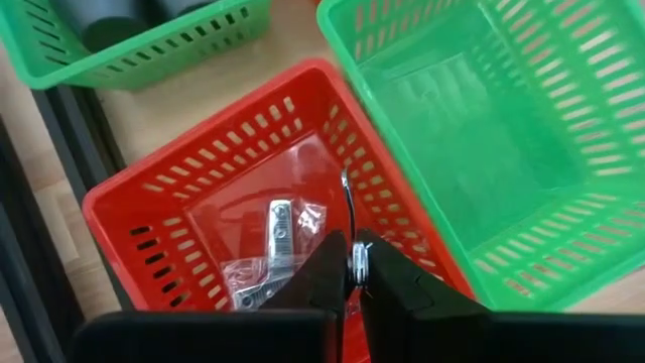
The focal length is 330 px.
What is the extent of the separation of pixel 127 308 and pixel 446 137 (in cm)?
19.7

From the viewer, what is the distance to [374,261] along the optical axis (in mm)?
81

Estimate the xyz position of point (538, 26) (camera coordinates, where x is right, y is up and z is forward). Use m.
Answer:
(0.105, 0.078, 0.159)

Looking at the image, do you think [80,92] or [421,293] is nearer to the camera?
[421,293]

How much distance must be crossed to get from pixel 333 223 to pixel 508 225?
0.325 feet

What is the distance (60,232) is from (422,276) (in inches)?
7.96

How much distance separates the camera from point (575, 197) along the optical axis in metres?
0.18

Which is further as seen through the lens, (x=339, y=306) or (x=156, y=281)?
(x=156, y=281)

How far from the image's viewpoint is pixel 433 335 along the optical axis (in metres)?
0.05

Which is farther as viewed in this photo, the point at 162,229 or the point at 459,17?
the point at 459,17

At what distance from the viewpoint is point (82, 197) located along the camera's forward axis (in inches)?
6.43

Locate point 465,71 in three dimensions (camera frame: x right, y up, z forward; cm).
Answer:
(7.9, 6.4, 18.3)

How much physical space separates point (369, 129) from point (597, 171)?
0.442 feet

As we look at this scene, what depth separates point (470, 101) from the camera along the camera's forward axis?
7.23 inches

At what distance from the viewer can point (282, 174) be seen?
180 millimetres

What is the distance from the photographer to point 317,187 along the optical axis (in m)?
0.18

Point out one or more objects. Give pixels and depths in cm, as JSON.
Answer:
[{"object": "wrapped packet", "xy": [268, 256], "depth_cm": 17.1}, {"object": "red bin", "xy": [151, 192], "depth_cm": 14.3}]

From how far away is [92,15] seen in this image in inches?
5.66
